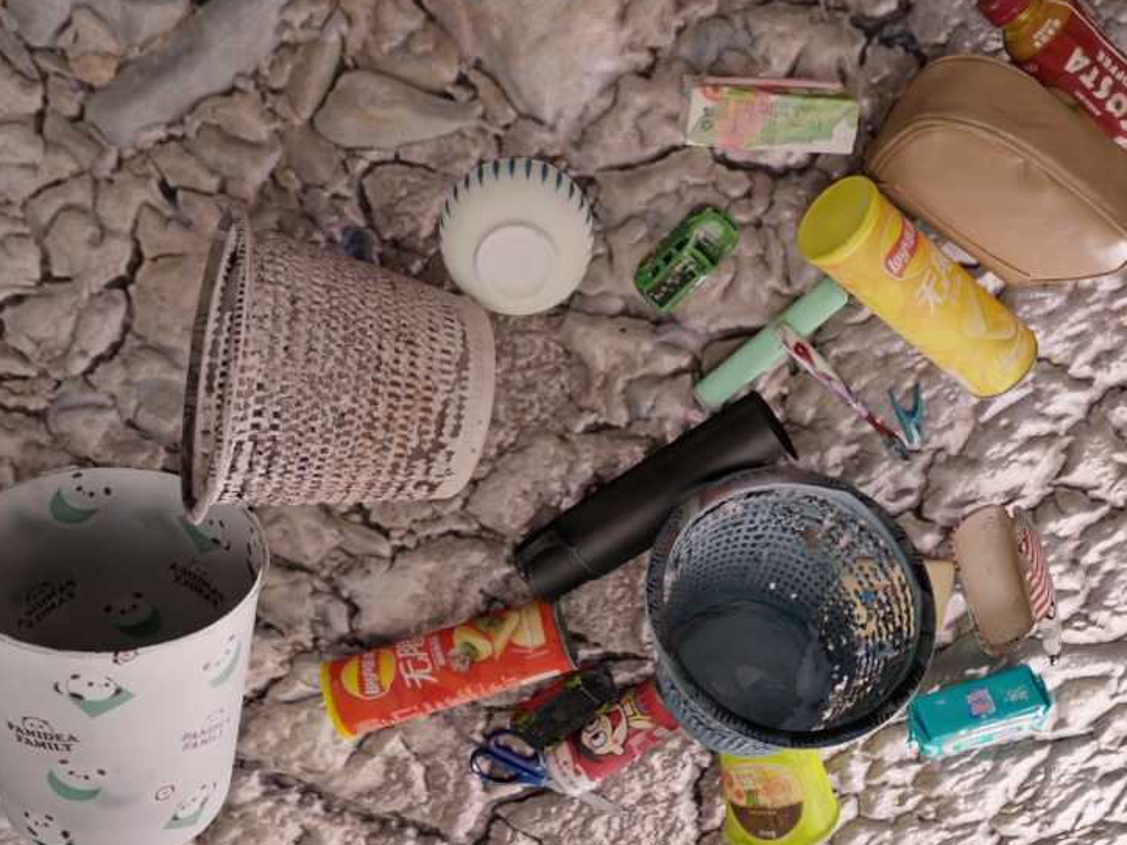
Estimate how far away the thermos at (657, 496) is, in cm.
116.6
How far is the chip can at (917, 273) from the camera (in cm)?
108.0
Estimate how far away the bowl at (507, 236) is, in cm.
105.5
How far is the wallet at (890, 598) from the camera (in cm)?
127.8
